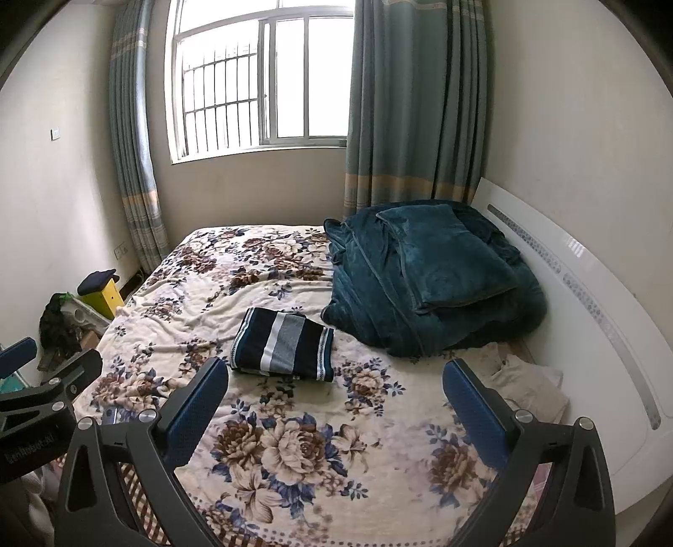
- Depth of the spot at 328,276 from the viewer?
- around 1.284 metres
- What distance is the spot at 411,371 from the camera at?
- around 0.855 metres
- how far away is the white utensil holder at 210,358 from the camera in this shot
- I can't find the white utensil holder in this picture.
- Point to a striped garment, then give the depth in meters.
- 284,345, 0.850 metres
